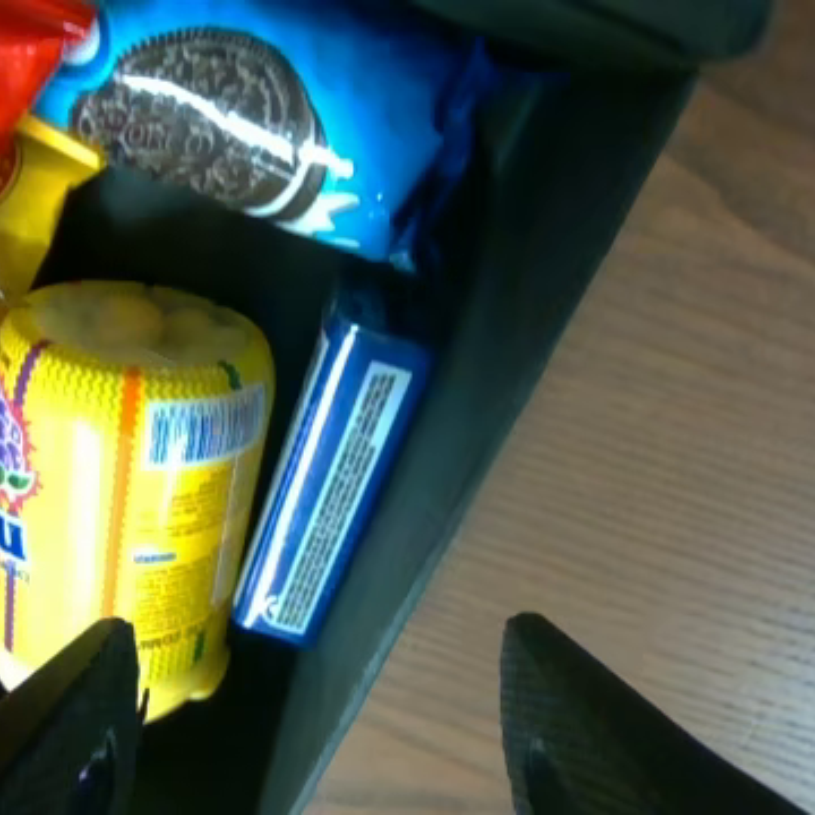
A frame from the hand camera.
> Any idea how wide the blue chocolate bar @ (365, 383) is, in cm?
About 2.0 cm across.
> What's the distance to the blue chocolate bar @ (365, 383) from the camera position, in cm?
Depth: 13.9 cm.
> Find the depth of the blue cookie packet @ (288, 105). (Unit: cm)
The blue cookie packet @ (288, 105) sits about 11.6 cm away.
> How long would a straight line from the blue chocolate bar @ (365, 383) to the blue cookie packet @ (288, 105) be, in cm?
Around 5.1 cm, point to point.
